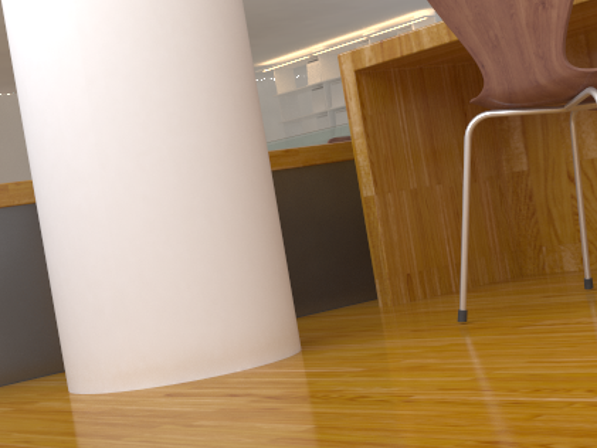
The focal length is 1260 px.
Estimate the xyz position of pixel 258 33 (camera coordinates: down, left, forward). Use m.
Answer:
(-1.95, 0.41, 12.89)

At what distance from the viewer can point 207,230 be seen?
2.11 metres

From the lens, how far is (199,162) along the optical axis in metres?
2.11

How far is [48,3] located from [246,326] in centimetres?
64

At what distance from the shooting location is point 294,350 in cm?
224

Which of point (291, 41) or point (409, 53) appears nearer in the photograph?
point (409, 53)

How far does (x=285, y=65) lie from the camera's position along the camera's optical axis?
15092 mm

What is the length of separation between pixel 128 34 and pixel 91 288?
429mm

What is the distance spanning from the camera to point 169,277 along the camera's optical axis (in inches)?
82.3

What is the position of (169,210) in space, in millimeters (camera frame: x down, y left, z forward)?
(-22, 214, 2094)

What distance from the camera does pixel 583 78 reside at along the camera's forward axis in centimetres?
205

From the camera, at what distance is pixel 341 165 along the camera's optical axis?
10.5 feet

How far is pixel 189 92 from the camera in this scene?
2.12 m

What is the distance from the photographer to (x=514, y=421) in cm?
126

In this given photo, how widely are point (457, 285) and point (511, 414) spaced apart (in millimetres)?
1752

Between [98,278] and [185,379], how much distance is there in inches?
8.8

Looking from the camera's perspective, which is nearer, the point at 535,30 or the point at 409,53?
the point at 535,30

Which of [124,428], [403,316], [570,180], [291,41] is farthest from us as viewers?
[291,41]

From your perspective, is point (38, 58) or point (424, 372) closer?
point (424, 372)

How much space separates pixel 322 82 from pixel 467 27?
12.4 m

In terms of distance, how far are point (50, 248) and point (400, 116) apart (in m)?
1.08

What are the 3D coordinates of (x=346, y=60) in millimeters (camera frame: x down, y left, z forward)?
(-380, -112, 2924)

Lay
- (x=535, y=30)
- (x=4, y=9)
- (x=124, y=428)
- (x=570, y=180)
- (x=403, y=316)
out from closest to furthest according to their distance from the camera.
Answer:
(x=124, y=428), (x=535, y=30), (x=4, y=9), (x=403, y=316), (x=570, y=180)
